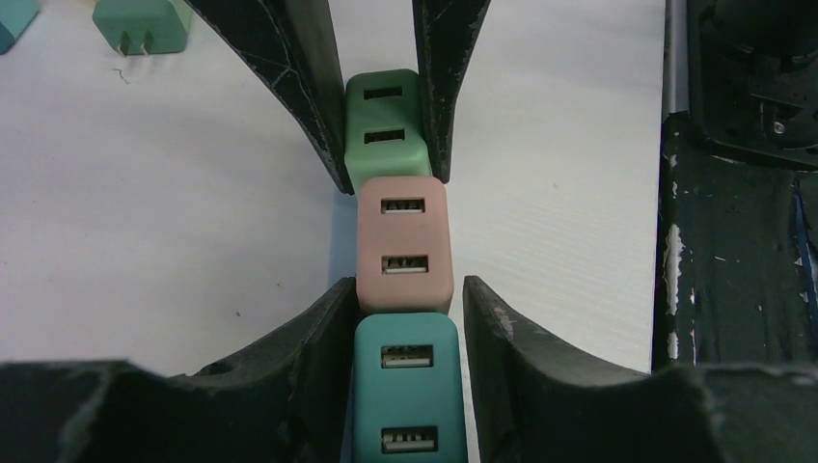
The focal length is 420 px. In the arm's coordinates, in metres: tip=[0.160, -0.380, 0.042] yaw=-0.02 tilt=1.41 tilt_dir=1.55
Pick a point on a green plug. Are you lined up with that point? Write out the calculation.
Green plug: pixel (387, 151)
Where the gripper would land, going straight down: (410, 285)
Error right in the picture ~ -0.006 m
Error up in the picture ~ 0.024 m
Picture right, in the arm's axes = (cos(yaw), sin(yaw)) = (cos(-0.02), sin(-0.02)) = (1.000, -0.020)
Picture up, in the arm's axes = (-sin(yaw), cos(yaw)) = (0.020, 1.000)
Move = error right * picture right + error up * picture up = -0.006 * (1.000, -0.020) + 0.024 * (0.020, 1.000) = (-0.006, 0.024) m
Target = tip + move = (0.160, -0.380) + (-0.006, 0.024) = (0.154, -0.356) m
Length of the move = sqrt((-0.006)**2 + 0.024**2) = 0.025 m
Lined up (within 0.02 m)? 0.025 >= 0.02, so no
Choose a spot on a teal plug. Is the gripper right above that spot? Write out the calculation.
Teal plug: pixel (143, 26)
Where the gripper would land, going straight down: (410, 285)
Error right in the picture ~ -0.152 m
Error up in the picture ~ 0.161 m
Picture right, in the arm's axes = (cos(yaw), sin(yaw)) = (cos(-0.02), sin(-0.02)) = (1.000, -0.020)
Picture up, in the arm's axes = (-sin(yaw), cos(yaw)) = (0.020, 1.000)
Move = error right * picture right + error up * picture up = -0.152 * (1.000, -0.020) + 0.161 * (0.020, 1.000) = (-0.149, 0.164) m
Target = tip + move = (0.160, -0.380) + (-0.149, 0.164) = (0.011, -0.216) m
Length of the move = sqrt((-0.149)**2 + 0.164**2) = 0.222 m
Lined up (within 0.02 m)? 0.222 >= 0.02, so no
